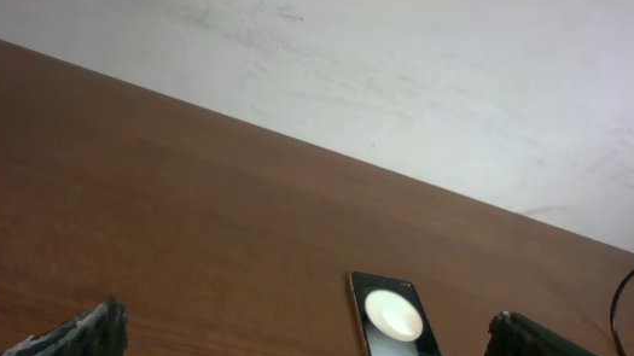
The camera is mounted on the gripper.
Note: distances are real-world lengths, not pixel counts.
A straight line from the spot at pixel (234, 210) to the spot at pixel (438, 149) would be 36.5 centimetres long.
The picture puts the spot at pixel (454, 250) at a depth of 50.0 centimetres.
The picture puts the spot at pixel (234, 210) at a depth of 41.4 centimetres.
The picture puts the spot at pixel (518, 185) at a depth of 65.8 centimetres.
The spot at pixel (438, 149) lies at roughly 63.1 centimetres from the camera.
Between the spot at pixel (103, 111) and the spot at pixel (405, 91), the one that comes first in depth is the spot at pixel (103, 111).
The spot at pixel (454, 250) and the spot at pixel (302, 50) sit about 34.5 centimetres from each other.
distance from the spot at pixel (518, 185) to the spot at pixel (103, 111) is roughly 63.8 centimetres
